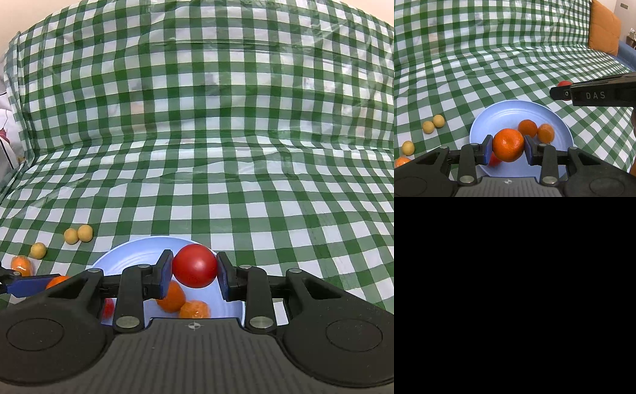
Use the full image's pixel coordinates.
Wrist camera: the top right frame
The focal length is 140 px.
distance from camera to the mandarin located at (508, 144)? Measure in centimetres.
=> ~12.4 centimetres.
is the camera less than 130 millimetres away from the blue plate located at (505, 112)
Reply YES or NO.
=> NO.
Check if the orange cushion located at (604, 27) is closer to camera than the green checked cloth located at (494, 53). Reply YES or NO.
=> NO.
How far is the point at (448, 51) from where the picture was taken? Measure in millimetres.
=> ~471 millimetres.
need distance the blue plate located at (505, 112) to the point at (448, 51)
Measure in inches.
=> ~13.9 inches.
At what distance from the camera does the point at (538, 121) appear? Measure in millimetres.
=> ~309 millimetres.
